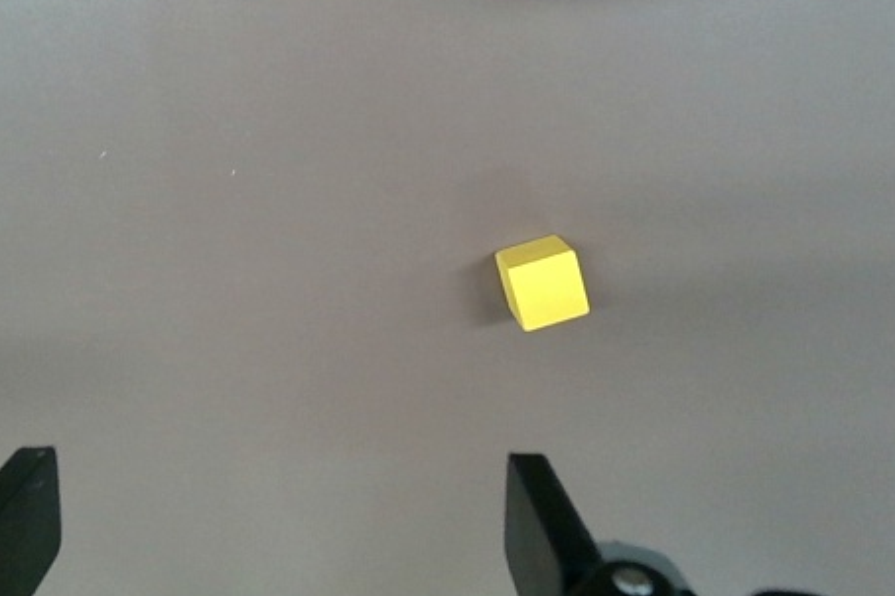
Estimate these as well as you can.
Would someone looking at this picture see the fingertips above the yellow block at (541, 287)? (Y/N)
N
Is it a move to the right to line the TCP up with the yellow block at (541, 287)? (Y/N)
Y
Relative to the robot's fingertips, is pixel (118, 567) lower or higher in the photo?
Lower
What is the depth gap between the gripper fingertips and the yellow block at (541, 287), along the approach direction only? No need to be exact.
About 378 millimeters
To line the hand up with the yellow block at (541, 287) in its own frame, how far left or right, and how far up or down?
Right: 158 millimeters; down: 51 millimeters
